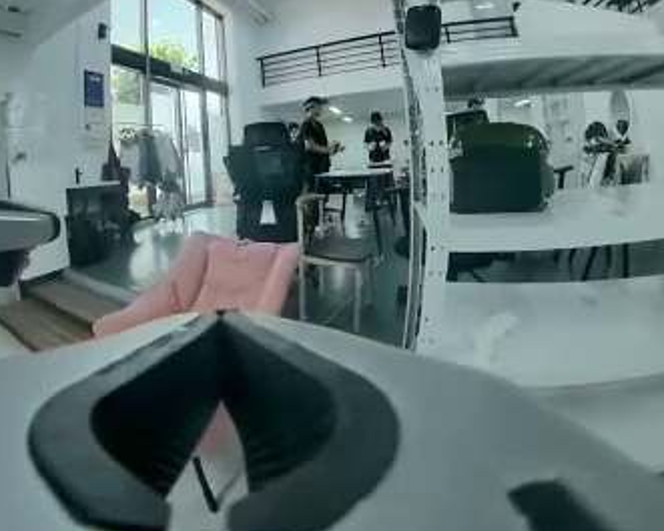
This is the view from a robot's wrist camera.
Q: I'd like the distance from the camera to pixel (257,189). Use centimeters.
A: 191
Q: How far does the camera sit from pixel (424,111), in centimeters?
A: 67
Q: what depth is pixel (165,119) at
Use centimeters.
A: 401
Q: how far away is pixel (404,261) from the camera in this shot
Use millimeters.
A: 2721
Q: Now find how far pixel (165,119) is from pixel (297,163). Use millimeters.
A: 3720
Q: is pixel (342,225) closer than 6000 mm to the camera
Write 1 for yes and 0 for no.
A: 1
